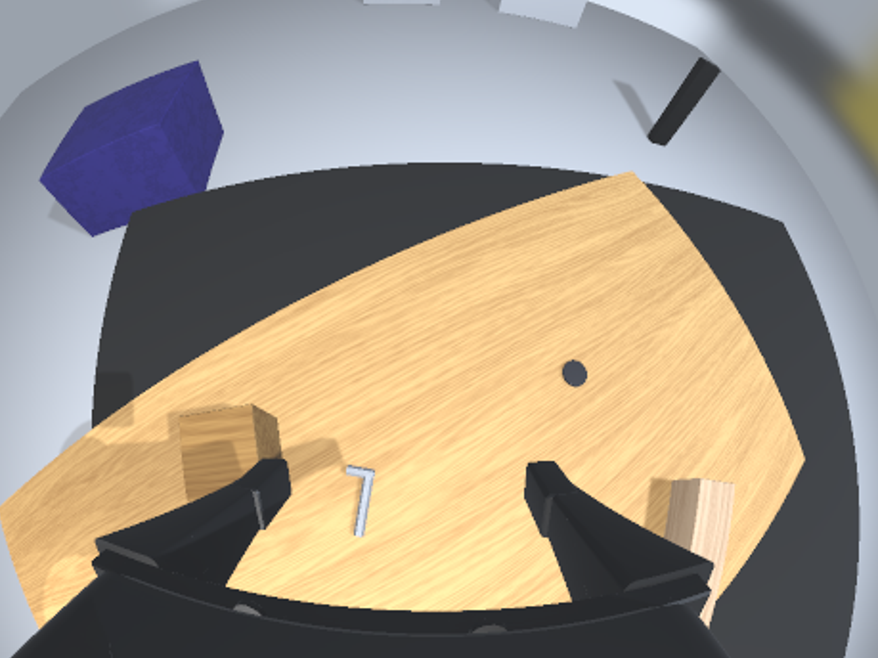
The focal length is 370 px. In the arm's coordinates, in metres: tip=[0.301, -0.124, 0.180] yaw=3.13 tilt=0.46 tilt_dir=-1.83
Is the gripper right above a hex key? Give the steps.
Hex key: at (364, 496)
Going straight down, the gripper lands at: (398, 479)
Error right in the picture ~ -0.019 m
Error up in the picture ~ -0.009 m
Picture right, in the arm's axes = (cos(yaw), sin(yaw)) = (cos(3.13), sin(3.13)) = (-1.000, 0.012)
Picture up, in the arm's axes = (-sin(yaw), cos(yaw)) = (-0.012, -1.000)
Move = error right * picture right + error up * picture up = -0.019 * (-1.000, 0.012) + (-0.009) * (-0.012, -1.000) = (0.019, 0.009) m
New position = tip + move = (0.301, -0.124) + (0.019, 0.009) = (0.320, -0.115) m
Distance to move = sqrt(0.019**2 + 0.009**2) = 0.021 m
Lined up (within 0.02 m)? 0.021 >= 0.02, so no
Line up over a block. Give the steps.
Block: at (224, 446)
Going straight down, the gripper lands at: (398, 479)
Error right in the picture ~ -0.085 m
Error up in the picture ~ 0.011 m
Picture right, in the arm's axes = (cos(yaw), sin(yaw)) = (cos(3.13), sin(3.13)) = (-1.000, 0.012)
Picture up, in the arm's axes = (-sin(yaw), cos(yaw)) = (-0.012, -1.000)
Move = error right * picture right + error up * picture up = -0.085 * (-1.000, 0.012) + 0.011 * (-0.012, -1.000) = (0.085, -0.012) m
New position = tip + move = (0.301, -0.124) + (0.085, -0.012) = (0.386, -0.136) m
Distance to move = sqrt(0.085**2 + (-0.012)**2) = 0.086 m
Lined up before moving (within 0.02 m)? 0.086 >= 0.02, so no
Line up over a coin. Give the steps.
Coin: at (574, 373)
Going straight down, the gripper lands at: (398, 479)
Error right in the picture ~ 0.111 m
Error up in the picture ~ 0.064 m
Picture right, in the arm's axes = (cos(yaw), sin(yaw)) = (cos(3.13), sin(3.13)) = (-1.000, 0.012)
Picture up, in the arm's axes = (-sin(yaw), cos(yaw)) = (-0.012, -1.000)
Move = error right * picture right + error up * picture up = 0.111 * (-1.000, 0.012) + 0.064 * (-0.012, -1.000) = (-0.112, -0.063) m
New position = tip + move = (0.301, -0.124) + (-0.112, -0.063) = (0.189, -0.187) m
Distance to move = sqrt((-0.112)**2 + (-0.063)**2) = 0.129 m
Lined up before moving (within 0.02 m)? 0.129 >= 0.02, so no
